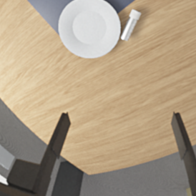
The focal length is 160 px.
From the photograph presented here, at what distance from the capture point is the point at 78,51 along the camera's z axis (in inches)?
14.47

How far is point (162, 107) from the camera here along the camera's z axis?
0.450 m

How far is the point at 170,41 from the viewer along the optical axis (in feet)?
1.080

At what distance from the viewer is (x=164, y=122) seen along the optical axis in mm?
489

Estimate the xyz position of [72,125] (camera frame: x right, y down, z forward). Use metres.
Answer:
(-0.094, 0.099, 0.555)

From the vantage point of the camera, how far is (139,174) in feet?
6.556

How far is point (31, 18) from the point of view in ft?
1.135

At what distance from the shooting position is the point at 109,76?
41.3cm

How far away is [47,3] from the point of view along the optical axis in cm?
31.8
